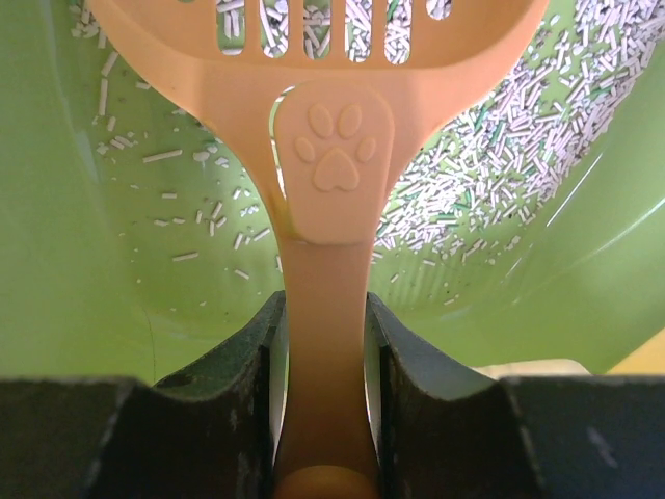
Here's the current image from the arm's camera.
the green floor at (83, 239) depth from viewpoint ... 17 cm
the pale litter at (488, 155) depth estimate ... 19 cm
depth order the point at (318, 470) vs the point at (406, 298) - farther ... The point at (406, 298)
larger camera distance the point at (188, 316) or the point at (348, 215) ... The point at (188, 316)
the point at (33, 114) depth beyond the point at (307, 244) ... 4 cm
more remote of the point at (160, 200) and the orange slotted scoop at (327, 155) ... The point at (160, 200)
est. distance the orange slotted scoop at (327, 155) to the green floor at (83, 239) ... 13 cm
